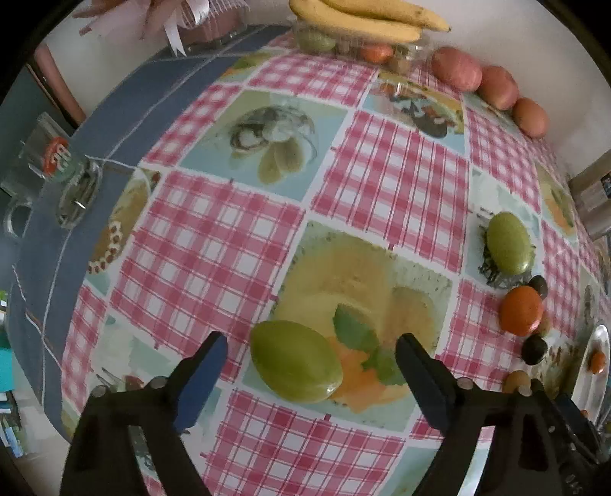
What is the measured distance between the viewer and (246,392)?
125mm

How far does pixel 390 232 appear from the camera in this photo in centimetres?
15.2

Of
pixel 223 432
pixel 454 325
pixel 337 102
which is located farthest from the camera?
pixel 337 102

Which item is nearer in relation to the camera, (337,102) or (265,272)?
(265,272)

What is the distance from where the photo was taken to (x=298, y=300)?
0.140 meters

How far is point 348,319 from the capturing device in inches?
5.45

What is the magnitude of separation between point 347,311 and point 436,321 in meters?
0.064

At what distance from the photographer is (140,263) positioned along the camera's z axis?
0.141m

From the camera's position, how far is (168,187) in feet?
0.510

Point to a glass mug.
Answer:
(46, 163)

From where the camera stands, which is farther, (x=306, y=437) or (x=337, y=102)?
(x=337, y=102)

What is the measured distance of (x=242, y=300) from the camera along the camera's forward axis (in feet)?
0.455

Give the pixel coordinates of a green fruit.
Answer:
[296, 361]

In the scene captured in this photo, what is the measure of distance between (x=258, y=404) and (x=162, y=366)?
0.070 metres

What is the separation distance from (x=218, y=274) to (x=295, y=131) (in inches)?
5.12

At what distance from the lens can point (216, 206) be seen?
15.2 cm

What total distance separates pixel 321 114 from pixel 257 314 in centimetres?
17.4

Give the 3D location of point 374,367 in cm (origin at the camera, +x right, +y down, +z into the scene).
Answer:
(4.0, 6.1, 13.2)

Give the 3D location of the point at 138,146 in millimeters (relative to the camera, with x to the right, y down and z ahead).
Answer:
(-174, -125, 167)
